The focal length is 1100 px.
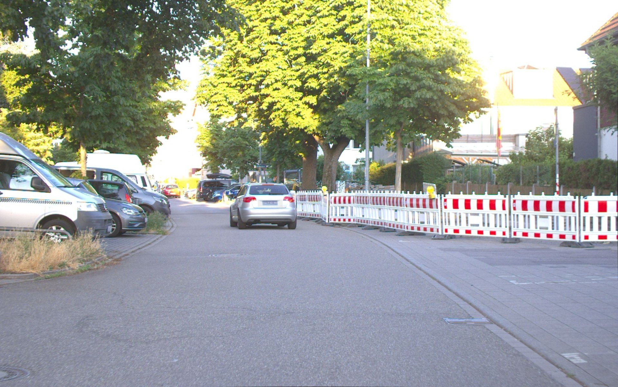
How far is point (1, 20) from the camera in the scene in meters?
18.3

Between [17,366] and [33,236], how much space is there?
12.7 metres

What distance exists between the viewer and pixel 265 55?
5199 centimetres

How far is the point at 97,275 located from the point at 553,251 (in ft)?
34.1

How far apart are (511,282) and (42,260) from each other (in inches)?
287

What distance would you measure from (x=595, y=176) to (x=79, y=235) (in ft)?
61.8

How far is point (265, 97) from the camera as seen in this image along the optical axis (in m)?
57.8

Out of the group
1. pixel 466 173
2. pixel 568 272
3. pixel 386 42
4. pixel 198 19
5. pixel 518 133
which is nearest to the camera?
pixel 568 272

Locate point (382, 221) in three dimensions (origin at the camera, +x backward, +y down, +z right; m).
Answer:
(-33.42, 0.95, 2.29)

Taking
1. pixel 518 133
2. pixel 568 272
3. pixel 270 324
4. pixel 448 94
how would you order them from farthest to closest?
pixel 518 133 → pixel 448 94 → pixel 568 272 → pixel 270 324

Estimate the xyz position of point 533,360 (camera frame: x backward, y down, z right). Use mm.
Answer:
(-9647, 1482, 1981)

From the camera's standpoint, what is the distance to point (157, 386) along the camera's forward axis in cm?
784

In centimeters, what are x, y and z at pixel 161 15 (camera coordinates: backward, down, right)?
(-2131, -334, -282)

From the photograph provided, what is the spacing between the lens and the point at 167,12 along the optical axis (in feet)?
70.2

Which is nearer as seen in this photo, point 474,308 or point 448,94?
point 474,308

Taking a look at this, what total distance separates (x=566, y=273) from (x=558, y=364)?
8.80 metres

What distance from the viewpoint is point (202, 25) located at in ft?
68.6

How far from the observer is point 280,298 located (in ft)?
45.8

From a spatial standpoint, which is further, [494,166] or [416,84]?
[494,166]

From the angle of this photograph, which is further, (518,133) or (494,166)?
(518,133)

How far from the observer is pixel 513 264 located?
19.8m

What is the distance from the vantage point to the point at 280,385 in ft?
26.3

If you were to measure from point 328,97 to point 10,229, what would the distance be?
1295 inches
